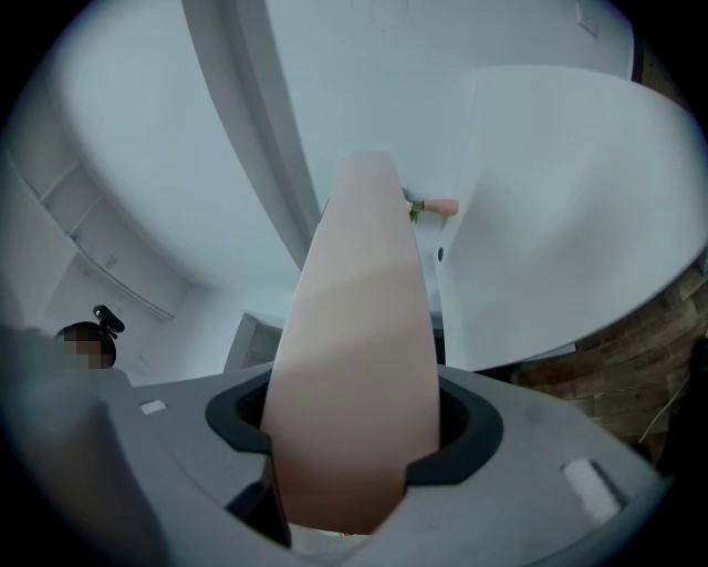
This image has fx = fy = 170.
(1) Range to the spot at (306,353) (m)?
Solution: Roughly 0.075 m from the viewpoint.
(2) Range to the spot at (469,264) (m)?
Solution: Roughly 0.474 m from the viewpoint.
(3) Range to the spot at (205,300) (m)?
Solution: Roughly 1.419 m from the viewpoint.
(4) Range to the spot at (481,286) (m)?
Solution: Roughly 0.398 m from the viewpoint.
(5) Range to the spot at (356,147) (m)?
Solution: Roughly 0.492 m from the viewpoint.
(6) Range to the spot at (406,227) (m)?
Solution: Roughly 0.118 m from the viewpoint.
